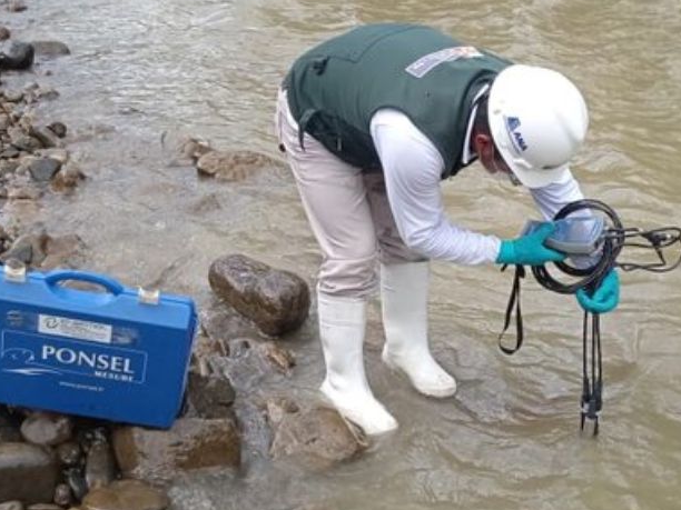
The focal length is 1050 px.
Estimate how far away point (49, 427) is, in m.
3.027
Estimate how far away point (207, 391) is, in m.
3.371
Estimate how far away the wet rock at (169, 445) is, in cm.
310.0
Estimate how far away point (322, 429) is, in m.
3.326
